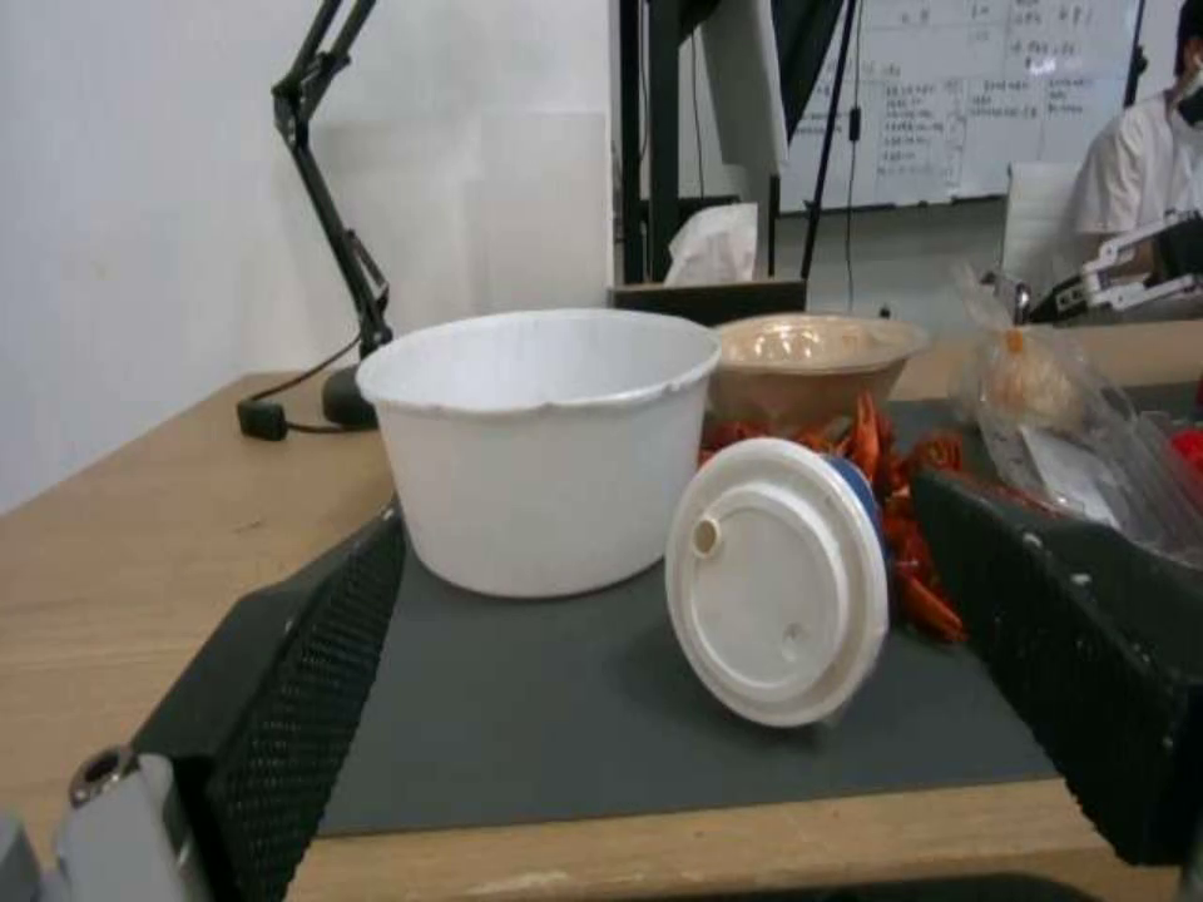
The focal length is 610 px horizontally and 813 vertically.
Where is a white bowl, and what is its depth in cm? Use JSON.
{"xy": [540, 430], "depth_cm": 29.2}
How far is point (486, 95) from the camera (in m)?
0.744
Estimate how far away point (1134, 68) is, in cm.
239.3
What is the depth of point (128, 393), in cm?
81.7
